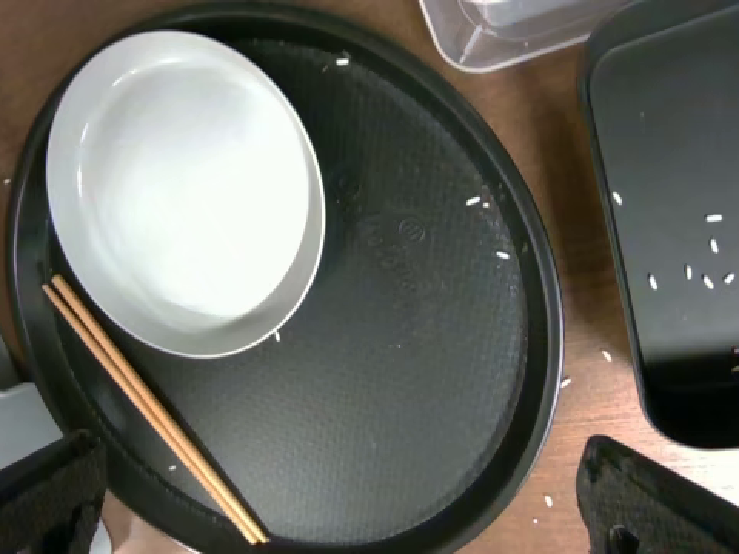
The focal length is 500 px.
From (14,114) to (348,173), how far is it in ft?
0.805

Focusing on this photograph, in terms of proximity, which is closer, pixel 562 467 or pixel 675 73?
pixel 675 73

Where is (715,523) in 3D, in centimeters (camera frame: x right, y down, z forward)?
(4.3, 3.1, 6.5)

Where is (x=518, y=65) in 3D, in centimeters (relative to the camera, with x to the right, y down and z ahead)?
(7.0, -10.0, 24.0)

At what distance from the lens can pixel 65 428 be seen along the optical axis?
0.363m

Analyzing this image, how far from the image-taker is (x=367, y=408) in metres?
0.303

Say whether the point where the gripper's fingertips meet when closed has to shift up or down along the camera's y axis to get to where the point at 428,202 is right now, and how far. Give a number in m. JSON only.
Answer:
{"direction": "up", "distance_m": 0.073}

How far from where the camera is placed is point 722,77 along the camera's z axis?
22.0 centimetres

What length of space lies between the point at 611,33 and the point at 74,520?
0.247m

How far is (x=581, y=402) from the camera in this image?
27.2cm

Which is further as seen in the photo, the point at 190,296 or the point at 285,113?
the point at 190,296

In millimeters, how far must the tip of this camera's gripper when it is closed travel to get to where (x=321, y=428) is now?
230

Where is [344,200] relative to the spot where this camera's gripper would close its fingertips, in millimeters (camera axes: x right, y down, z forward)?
(-8, -76, 180)

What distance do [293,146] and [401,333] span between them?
12.0 cm

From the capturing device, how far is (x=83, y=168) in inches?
12.04

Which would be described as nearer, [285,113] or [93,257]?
[285,113]

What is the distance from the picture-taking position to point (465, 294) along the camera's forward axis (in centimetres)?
26.9

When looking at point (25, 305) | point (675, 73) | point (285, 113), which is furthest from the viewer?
point (25, 305)

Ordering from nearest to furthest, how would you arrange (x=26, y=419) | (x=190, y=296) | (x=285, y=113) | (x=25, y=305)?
(x=285, y=113) → (x=190, y=296) → (x=25, y=305) → (x=26, y=419)

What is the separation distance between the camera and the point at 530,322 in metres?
0.261

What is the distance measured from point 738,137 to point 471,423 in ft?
0.611

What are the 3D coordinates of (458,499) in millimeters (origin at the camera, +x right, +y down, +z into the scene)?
(52, 132, 299)

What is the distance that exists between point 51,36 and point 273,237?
197mm

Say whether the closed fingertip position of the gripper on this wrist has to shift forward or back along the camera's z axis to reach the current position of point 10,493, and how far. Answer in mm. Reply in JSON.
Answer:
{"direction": "back", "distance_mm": 28}

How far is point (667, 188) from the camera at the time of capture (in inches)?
9.26

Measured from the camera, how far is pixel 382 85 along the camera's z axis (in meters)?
0.254

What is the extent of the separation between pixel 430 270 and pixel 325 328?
2.86 inches
